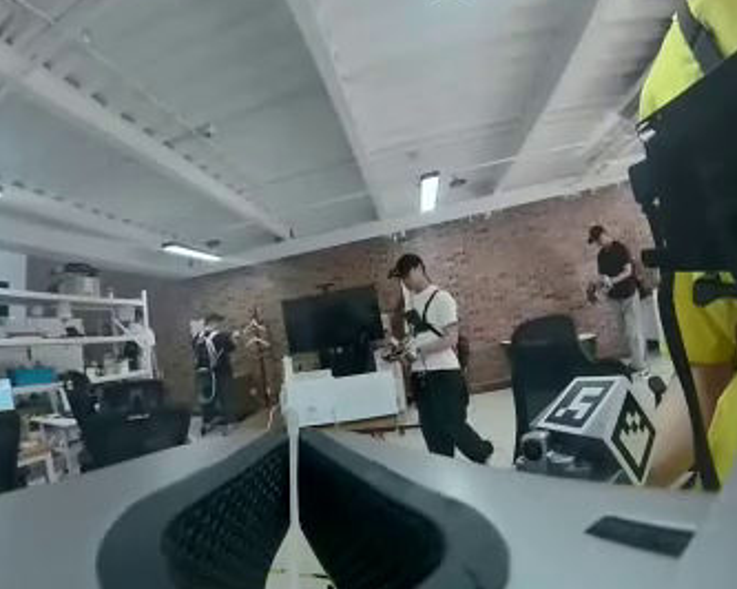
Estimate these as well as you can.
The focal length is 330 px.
The spot at pixel (470,257) farther than the spot at pixel (291,56) by? -> 3.10 m.
Please tell me the depth of the spot at pixel (401,187) as seen from the camera. -> 4.17 m.
How far off is the spot at pixel (523,280) from whoever took this picture? -> 4.74 m.
Check whether the spot at pixel (510,18) lies at a greater depth than the spot at pixel (563,357). Answer yes or no. -> Yes.
If I'm looking through this camera, how far away is the spot at pixel (488,326)? -> 4.75 m.
Find the real distance, not the image one, between the spot at pixel (291,56) and the spot at pixel (563,357). -> 2.13 m.
Any idea how far the spot at pixel (488,326) is from the spot at pixel (470,257)? -> 0.99 m.
